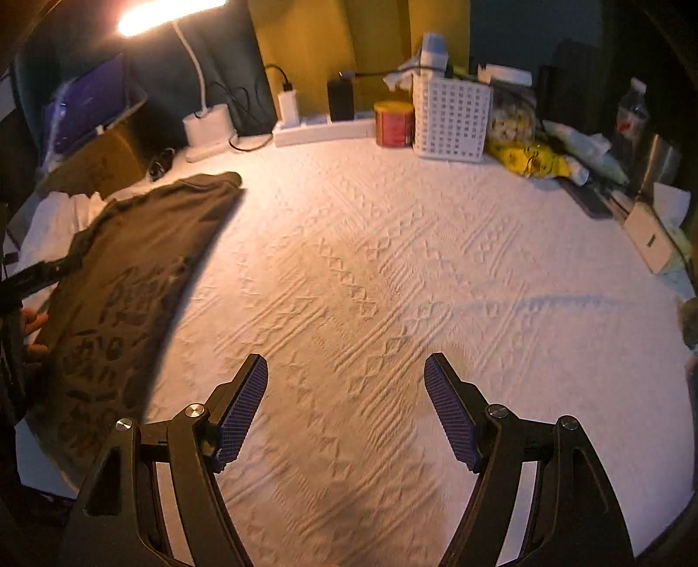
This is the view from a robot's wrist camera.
<question>Tell me the distance from the viewpoint to the point at 529,390. A rough figure will do.</question>
<answer>Around 5 in</answer>
<question>The point at 323,435 is how far from the camera? A rough figure will do.</question>
<answer>Around 5 in</answer>
<question>Give an estimate of the distance between the point at 318,70 and the point at 438,399. A rough figure will do.</question>
<answer>Around 18 in</answer>
<question>In this picture, how far from the camera is the point at 559,195? A rough figure will do.</question>
<answer>Around 10 in</answer>
